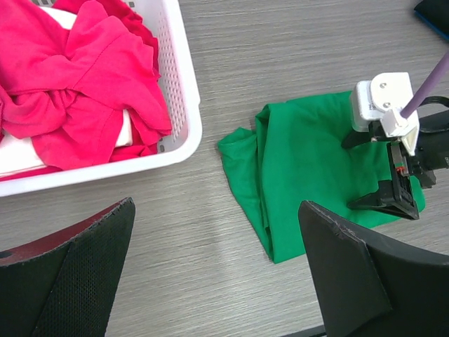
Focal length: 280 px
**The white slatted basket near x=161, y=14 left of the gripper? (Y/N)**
Y

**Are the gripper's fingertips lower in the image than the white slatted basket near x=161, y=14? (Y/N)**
Y

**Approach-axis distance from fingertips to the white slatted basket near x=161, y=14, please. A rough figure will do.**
29 centimeters

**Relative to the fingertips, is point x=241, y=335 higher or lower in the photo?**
lower

